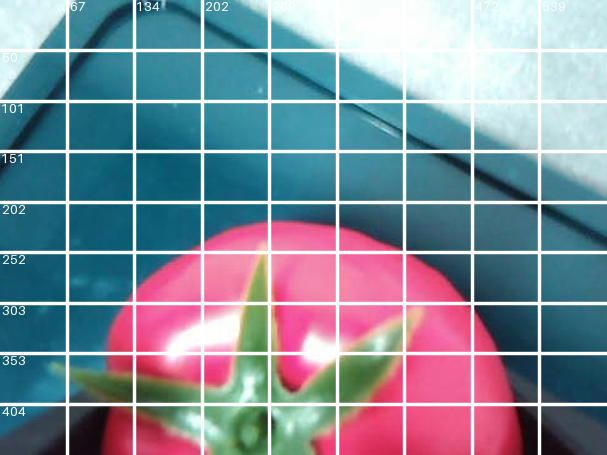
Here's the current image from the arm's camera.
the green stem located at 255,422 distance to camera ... 7.7 cm
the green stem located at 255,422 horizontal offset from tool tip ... 0.8 cm left
